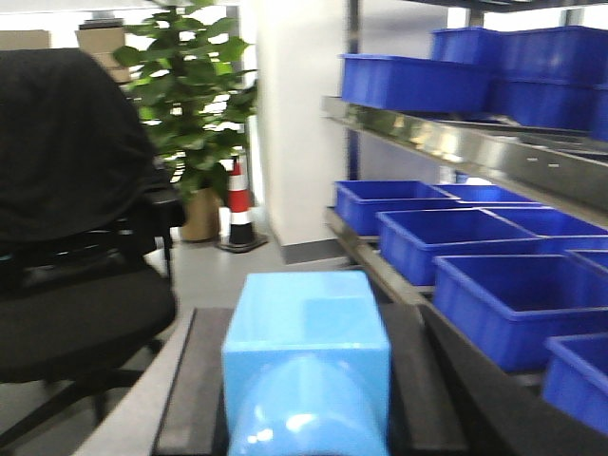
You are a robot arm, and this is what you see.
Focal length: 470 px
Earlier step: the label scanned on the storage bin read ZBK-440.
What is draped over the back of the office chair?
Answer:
A black cloth or garment
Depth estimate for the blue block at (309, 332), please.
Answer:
0.09 m
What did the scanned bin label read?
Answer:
ZBK-440
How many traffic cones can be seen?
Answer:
There is one traffic cone.
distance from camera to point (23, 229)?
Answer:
1.46 m
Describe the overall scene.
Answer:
A light blue object is close to the camera, between the dark parts of the gripper. Behind it is an indoor space with a black office chair on the left and dark blue bins on racks to the right. A leafy green plant and a traffic cone stand further back near a white column.
